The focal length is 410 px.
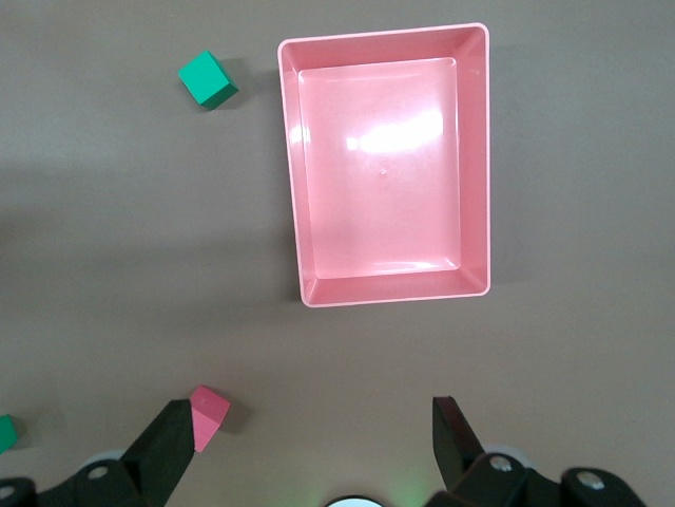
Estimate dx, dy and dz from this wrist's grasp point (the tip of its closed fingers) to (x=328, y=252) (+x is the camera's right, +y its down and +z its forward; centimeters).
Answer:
(-0.6, -6.3, 44.3)

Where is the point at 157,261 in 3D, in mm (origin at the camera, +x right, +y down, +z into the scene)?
(-277, 9, 617)

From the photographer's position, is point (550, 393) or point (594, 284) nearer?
point (594, 284)

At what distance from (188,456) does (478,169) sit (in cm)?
46.7

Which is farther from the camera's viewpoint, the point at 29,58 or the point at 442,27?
the point at 29,58

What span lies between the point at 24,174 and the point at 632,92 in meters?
0.867

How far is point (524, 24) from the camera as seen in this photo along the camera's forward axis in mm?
535

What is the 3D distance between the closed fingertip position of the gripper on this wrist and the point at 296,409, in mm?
538

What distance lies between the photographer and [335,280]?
1.984ft

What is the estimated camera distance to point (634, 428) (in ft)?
2.143

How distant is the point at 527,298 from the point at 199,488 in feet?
2.074

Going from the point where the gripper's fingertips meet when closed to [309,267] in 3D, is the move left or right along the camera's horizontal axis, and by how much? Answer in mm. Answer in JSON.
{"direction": "left", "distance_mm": 32}

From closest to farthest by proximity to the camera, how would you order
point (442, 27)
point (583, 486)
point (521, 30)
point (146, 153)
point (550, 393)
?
point (583, 486) → point (442, 27) → point (521, 30) → point (146, 153) → point (550, 393)

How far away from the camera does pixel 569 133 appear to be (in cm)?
56.2

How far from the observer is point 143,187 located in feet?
1.951

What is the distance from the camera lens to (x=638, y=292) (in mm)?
605

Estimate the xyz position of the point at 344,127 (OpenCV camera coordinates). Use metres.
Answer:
(0.006, -0.178, 0.568)

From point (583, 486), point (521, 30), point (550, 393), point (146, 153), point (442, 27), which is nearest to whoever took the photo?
point (583, 486)

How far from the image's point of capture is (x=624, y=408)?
646 mm

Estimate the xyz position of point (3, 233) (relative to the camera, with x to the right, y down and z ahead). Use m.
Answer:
(-0.511, -0.032, 0.614)

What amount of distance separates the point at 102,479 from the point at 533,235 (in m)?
0.604

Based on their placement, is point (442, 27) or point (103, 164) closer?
point (442, 27)

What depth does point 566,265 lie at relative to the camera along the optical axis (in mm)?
600

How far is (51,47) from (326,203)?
0.434 m

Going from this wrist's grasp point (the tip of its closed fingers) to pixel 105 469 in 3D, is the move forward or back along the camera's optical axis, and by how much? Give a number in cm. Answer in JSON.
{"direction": "back", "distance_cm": 5.9}

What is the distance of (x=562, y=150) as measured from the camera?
0.566 meters

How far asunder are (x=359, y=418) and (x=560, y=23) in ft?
2.104
